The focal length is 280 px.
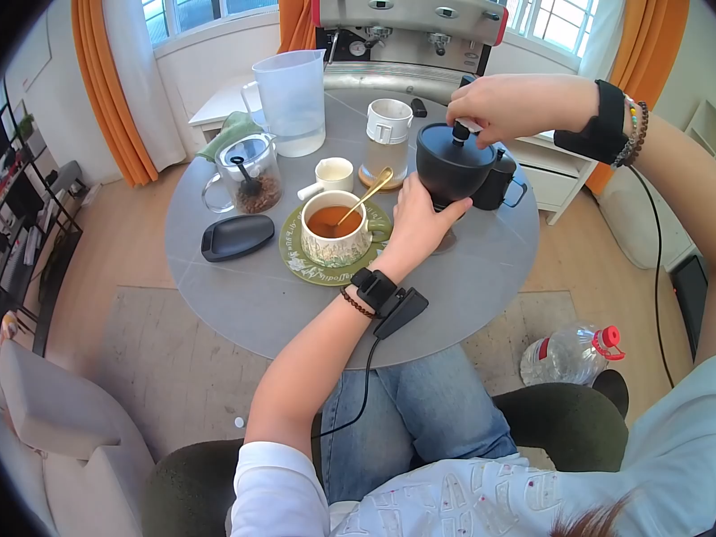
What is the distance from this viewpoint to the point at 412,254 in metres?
0.29

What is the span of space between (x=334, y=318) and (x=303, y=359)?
54 millimetres

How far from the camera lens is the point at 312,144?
51.7 cm

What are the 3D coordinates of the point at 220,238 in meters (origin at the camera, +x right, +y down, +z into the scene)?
(-0.212, -0.045, 0.384)

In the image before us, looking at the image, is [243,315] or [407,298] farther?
[243,315]

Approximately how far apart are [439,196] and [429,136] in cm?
7.4

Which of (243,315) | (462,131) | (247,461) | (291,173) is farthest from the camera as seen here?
(291,173)

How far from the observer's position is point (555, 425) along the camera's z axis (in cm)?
32.2

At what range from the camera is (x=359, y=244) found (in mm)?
360

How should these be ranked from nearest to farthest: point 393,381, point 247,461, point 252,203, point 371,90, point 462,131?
1. point 247,461
2. point 462,131
3. point 393,381
4. point 252,203
5. point 371,90

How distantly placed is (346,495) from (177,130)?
5.654 feet

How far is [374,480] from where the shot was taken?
338mm

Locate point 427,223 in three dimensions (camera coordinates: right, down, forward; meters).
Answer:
(0.075, -0.049, 0.292)

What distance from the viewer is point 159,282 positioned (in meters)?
1.07

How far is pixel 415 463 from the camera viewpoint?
372 mm

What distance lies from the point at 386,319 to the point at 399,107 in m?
0.32

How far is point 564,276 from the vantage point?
111.7 cm

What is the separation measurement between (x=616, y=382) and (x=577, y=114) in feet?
3.31

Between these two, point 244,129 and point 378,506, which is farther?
point 244,129

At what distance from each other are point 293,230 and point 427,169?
0.21 meters

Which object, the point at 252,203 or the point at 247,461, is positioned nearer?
the point at 247,461

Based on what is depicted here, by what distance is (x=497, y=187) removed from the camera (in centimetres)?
41.6

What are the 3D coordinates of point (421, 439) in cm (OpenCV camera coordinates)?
(9.8, 27.5, 37.2)
